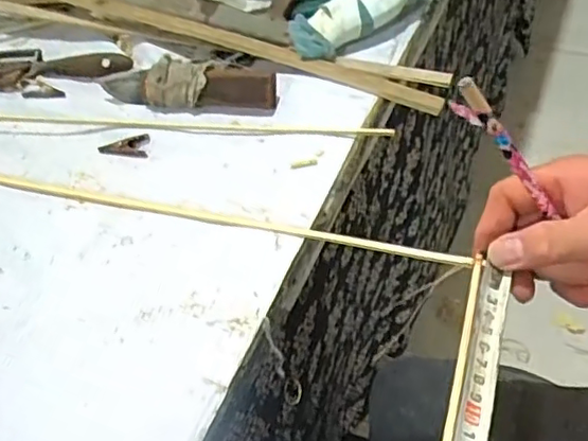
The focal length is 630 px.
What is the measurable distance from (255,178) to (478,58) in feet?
2.529

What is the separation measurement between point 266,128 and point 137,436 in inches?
9.62

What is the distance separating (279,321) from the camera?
1.327 ft

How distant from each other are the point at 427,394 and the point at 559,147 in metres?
1.434

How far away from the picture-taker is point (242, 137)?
0.483 m

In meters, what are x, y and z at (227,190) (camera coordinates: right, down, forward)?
(-0.047, -0.021, 0.446)

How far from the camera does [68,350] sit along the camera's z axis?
37.3 centimetres

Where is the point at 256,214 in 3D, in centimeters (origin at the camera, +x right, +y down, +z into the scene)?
(-2.5, -0.4, 42.8)

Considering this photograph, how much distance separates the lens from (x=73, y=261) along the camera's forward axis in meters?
0.422

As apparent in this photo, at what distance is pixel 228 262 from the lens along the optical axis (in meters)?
0.401

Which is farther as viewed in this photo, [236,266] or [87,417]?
[236,266]

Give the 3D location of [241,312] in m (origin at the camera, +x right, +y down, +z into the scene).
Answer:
(-0.032, 0.055, 0.376)

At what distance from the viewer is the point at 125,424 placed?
33.8 cm

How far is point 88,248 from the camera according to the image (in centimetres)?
42.8

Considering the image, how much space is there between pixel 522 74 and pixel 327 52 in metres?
1.373

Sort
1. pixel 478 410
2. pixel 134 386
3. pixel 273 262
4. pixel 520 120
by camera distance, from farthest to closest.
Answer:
pixel 520 120 > pixel 273 262 > pixel 134 386 > pixel 478 410

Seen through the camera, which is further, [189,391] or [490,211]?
[490,211]

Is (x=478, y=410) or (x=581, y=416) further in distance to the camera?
(x=581, y=416)

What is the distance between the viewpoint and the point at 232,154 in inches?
18.65

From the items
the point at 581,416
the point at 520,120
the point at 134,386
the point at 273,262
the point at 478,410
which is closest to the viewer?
the point at 478,410

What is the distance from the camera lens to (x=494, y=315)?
350 mm

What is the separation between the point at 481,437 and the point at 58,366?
23.7 centimetres

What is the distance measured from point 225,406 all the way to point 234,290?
71 millimetres
